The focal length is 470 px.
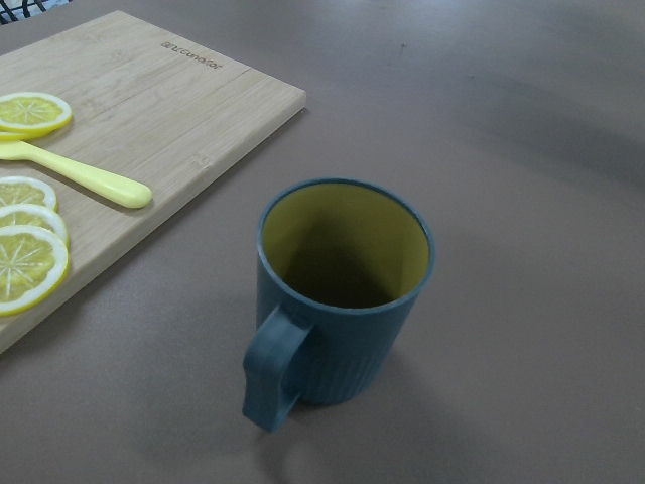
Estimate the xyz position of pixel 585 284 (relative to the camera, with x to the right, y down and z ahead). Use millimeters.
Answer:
(193, 30, 345)

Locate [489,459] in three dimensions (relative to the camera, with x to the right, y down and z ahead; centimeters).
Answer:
(8.9, 11.4, 24.9)

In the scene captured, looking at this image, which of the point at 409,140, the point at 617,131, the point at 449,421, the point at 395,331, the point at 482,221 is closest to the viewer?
the point at 395,331

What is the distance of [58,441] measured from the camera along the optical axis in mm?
227

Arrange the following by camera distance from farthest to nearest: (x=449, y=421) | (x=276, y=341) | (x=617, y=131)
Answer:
(x=617, y=131) → (x=449, y=421) → (x=276, y=341)

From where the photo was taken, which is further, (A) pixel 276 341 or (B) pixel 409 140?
(B) pixel 409 140

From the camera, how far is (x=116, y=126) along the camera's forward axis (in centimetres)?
36.9

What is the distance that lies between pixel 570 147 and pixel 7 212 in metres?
0.485

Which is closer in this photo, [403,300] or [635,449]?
[403,300]

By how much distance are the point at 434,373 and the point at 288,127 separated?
25.6 cm

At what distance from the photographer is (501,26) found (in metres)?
0.661

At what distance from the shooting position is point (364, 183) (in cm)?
24.0

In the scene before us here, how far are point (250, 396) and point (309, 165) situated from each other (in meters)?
0.234

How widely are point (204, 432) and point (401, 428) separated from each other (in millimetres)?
104

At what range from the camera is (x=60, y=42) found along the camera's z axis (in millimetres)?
440

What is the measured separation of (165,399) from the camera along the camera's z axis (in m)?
0.247

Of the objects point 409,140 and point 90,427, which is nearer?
point 90,427

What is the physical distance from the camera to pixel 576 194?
1.373 ft

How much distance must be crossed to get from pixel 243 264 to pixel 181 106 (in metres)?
0.170

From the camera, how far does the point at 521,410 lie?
0.889 ft

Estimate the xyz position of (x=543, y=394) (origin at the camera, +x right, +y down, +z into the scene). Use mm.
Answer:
(132, 90, 280)

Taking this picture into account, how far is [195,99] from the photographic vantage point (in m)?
0.409

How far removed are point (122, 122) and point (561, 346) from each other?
1.186ft
